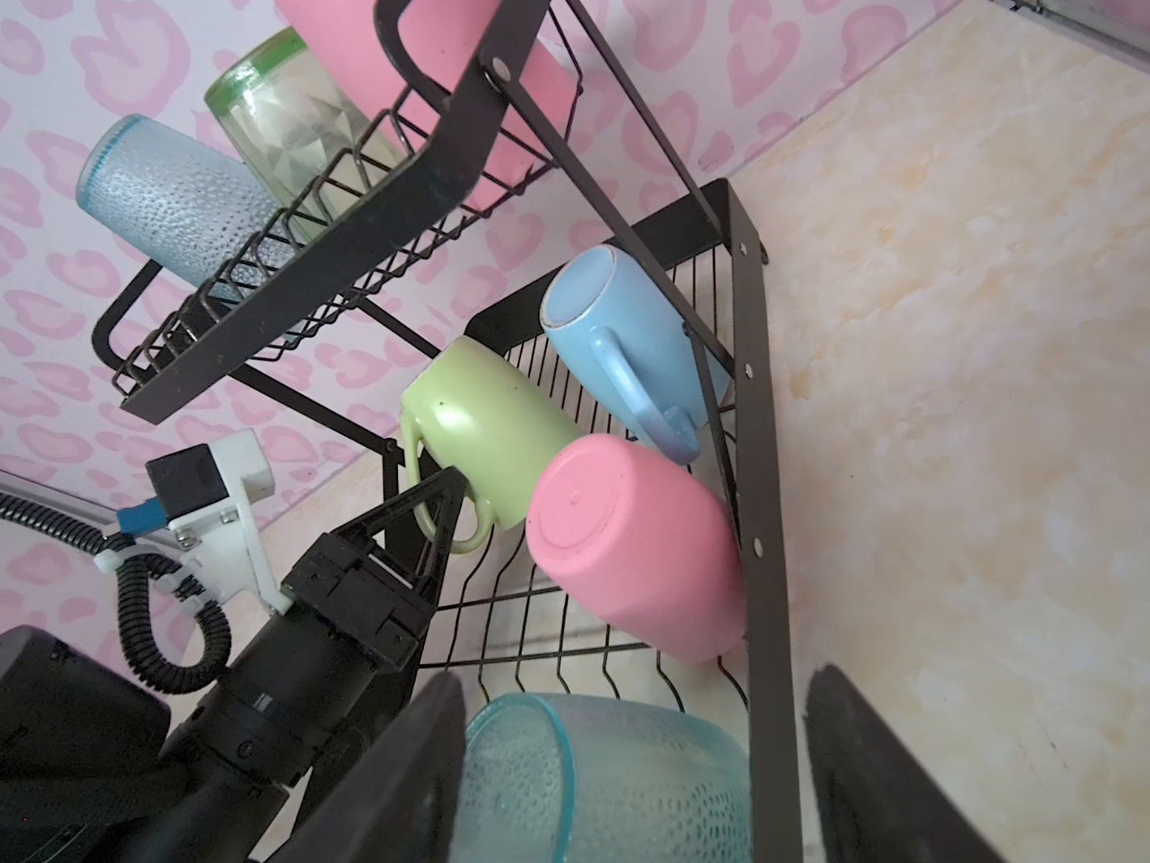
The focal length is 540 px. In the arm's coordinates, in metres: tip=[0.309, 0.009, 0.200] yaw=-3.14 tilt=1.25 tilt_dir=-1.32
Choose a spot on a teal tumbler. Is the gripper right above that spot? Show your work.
Teal tumbler: at (596, 785)
Where the gripper would land: (927, 808)
Error right in the picture: about -0.060 m
Error up in the picture: about -0.002 m
Picture right, in the arm's axes = (cos(yaw), sin(yaw)) = (cos(-3.14), sin(-3.14)) = (-1.000, -0.002)
Picture up, in the arm's axes = (-sin(yaw), cos(yaw)) = (0.002, -1.000)
Move = error right * picture right + error up * picture up = -0.060 * (-1.000, -0.002) + (-0.002) * (0.002, -1.000) = (0.060, 0.002) m
Target = tip + move = (0.309, 0.009) + (0.060, 0.002) = (0.369, 0.011) m
Distance to move = sqrt(0.060^2 + 0.002^2) = 0.060 m
Lined up (within 0.02 m)? 0.060 >= 0.02, so no
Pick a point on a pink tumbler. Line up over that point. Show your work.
Pink tumbler: at (630, 549)
Where the gripper would land: (927, 808)
Error right in the picture: about -0.055 m
Error up in the picture: about 0.069 m
Picture right, in the arm's axes = (cos(yaw), sin(yaw)) = (cos(-3.14), sin(-3.14)) = (-1.000, -0.002)
Picture up, in the arm's axes = (-sin(yaw), cos(yaw)) = (0.002, -1.000)
Move = error right * picture right + error up * picture up = -0.055 * (-1.000, -0.002) + 0.069 * (0.002, -1.000) = (0.055, -0.069) m
Target = tip + move = (0.309, 0.009) + (0.055, -0.069) = (0.364, -0.060) m
Distance to move = sqrt(0.055^2 + (-0.069)^2) = 0.088 m
Lined up before the move (within 0.02 m)? 0.088 >= 0.02, so no
